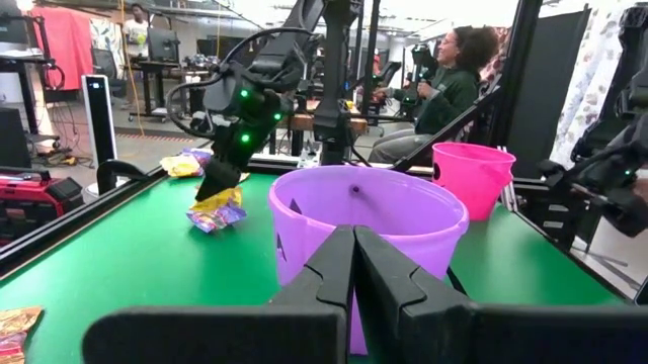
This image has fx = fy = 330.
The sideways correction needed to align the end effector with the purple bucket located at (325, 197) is 1.2cm to the left.
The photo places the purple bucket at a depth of 37.7cm.
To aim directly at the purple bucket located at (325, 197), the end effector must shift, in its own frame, down.
